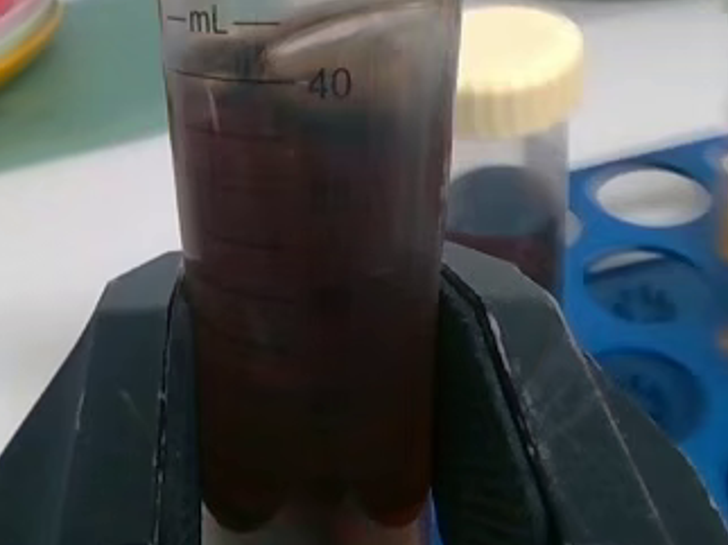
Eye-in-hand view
[request] Give the depth of the point at [46, 168] relative to the camera. [cm]
[reply] 40.5 cm
[request] Camera-to-point at [297, 376] range? [cm]
[reply] 7.8 cm
[request] From the camera, how far is the point at [421, 329]? [cm]
[reply] 8.2 cm
[request] Find the distance between the point at [139, 399] and the camera. [cm]
[reply] 6.7 cm
[request] What's the spatial distance between the point at [421, 329] and the point at [46, 168]? [cm]
[reply] 36.1 cm
[request] quick q: the point at [292, 64] farther from cam than the point at [78, 14]? Return a boolean.
[reply] false
